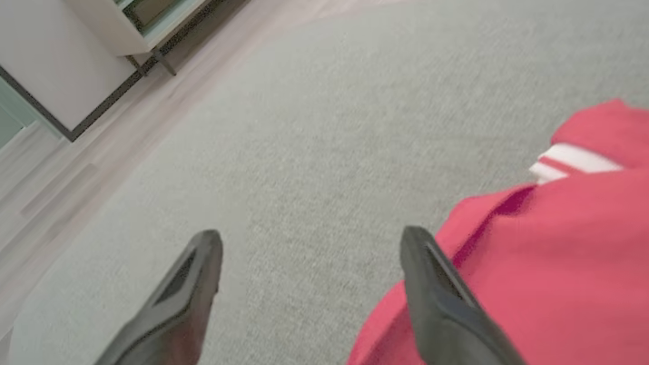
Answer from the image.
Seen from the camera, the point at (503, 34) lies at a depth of 28.9 centimeters.
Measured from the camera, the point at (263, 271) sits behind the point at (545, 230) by 11.3 centimeters.
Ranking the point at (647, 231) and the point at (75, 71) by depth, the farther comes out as the point at (75, 71).
